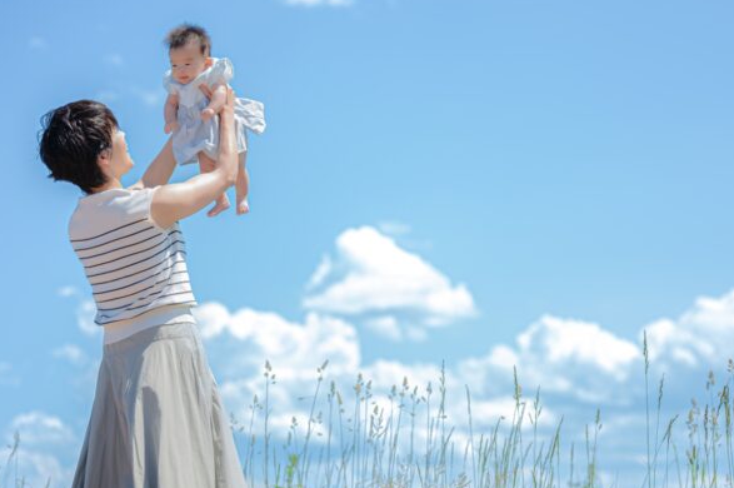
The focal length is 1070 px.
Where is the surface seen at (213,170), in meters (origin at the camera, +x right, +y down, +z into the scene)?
(-0.60, -0.29, 4.18)

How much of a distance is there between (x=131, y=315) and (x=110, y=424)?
0.46 m

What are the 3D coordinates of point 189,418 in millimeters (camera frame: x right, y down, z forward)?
(-665, 653, 4022)

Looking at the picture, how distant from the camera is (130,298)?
4037 mm

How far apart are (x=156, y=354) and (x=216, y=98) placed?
107 cm

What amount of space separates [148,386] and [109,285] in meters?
0.42

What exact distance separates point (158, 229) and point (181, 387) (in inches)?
23.4

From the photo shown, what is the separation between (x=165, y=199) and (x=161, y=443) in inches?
35.0

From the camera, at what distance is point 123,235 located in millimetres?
3970

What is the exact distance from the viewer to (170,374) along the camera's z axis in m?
3.98

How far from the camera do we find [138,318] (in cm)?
404

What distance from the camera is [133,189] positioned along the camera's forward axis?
13.3 feet

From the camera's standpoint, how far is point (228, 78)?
4505 mm

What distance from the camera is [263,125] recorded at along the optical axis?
4.66 meters

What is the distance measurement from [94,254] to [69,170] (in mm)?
335

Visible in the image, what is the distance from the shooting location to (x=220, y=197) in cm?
460

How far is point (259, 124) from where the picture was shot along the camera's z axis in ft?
15.3

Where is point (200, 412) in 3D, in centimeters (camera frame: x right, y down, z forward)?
(-63, 64, 406)
